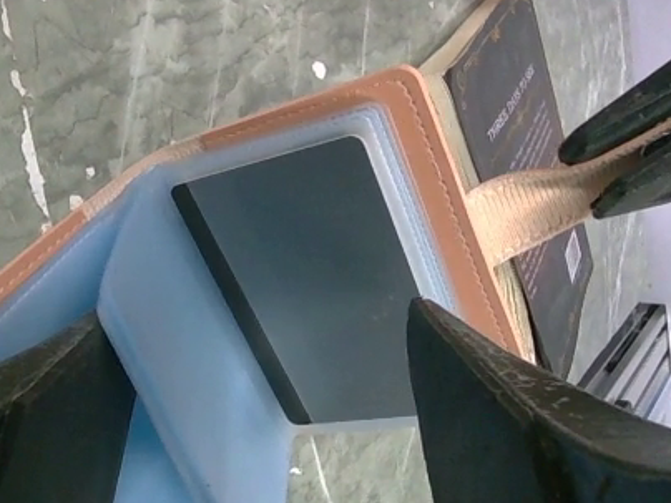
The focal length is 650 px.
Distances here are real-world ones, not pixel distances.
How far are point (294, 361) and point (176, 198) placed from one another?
60 mm

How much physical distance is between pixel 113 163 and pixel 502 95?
0.738 feet

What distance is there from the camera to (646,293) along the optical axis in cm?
70.4

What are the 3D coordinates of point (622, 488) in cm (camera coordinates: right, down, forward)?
(2.6, 2.2, 6.2)

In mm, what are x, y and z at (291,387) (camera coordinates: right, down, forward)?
(-13, 40, 195)

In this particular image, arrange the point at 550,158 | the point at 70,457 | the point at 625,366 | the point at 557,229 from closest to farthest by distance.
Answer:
the point at 70,457, the point at 557,229, the point at 550,158, the point at 625,366

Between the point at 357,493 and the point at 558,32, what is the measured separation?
0.340 meters

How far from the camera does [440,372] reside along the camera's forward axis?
11.8 centimetres

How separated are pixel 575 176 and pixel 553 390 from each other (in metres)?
0.083

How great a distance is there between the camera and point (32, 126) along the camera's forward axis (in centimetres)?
14.6

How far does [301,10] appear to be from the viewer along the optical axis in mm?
226

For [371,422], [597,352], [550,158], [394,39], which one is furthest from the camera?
[597,352]

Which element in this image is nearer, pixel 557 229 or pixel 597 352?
pixel 557 229

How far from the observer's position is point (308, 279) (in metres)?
0.170

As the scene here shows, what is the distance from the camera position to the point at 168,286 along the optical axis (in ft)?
0.478

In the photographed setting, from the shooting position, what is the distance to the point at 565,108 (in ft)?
1.493

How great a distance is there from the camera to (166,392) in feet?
0.428

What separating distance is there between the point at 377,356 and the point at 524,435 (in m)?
0.099

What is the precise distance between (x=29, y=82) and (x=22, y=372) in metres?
0.083

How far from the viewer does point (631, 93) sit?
150mm

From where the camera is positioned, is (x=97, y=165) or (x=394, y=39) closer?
(x=97, y=165)

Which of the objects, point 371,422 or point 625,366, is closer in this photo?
point 371,422

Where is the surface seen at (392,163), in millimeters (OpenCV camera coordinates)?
(13, -20, 150)
